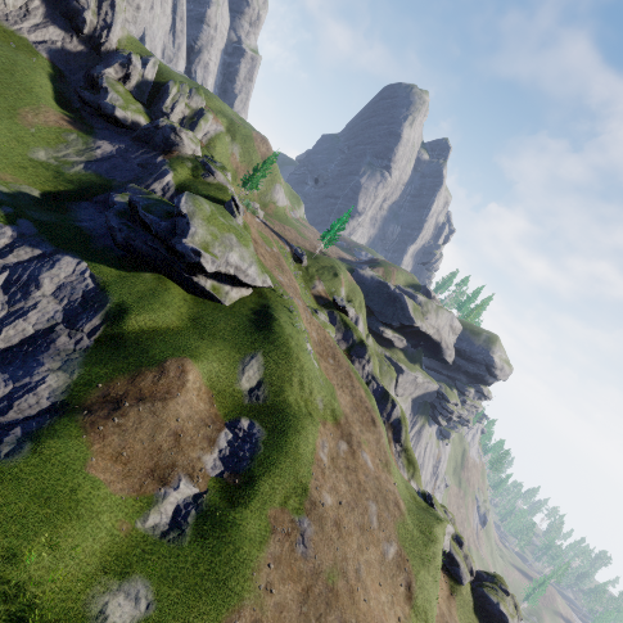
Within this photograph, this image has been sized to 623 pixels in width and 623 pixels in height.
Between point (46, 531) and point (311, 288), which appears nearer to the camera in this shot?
point (46, 531)

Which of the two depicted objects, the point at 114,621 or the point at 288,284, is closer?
the point at 114,621

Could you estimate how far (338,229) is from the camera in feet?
217

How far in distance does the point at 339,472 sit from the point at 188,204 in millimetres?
25449

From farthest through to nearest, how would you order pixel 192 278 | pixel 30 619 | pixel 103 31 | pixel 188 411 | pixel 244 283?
pixel 103 31 > pixel 244 283 > pixel 192 278 > pixel 188 411 > pixel 30 619

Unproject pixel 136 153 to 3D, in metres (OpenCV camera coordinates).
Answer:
(-22.87, -20.62, 51.62)

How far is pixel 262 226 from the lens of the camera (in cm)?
6082

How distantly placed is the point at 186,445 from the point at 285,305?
20.5 m

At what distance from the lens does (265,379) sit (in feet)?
111

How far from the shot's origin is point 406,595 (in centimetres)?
2811

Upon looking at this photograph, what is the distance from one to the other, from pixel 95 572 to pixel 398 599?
19.4m

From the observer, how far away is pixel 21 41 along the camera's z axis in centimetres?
5289

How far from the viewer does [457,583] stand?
1804 inches

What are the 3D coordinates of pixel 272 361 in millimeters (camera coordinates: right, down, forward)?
(-3404, 4226, 35100)

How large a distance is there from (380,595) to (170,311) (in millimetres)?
24697

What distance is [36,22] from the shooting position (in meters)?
55.1

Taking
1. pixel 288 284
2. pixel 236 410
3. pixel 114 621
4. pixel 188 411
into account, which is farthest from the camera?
pixel 288 284

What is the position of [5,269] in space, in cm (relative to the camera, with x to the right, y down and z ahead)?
(-2316, -323, 2962)

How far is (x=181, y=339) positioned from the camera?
31735 millimetres

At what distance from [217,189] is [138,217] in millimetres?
15964

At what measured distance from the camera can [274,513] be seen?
24885 millimetres

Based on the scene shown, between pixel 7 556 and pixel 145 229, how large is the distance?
27.4m

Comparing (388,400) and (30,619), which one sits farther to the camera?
(388,400)
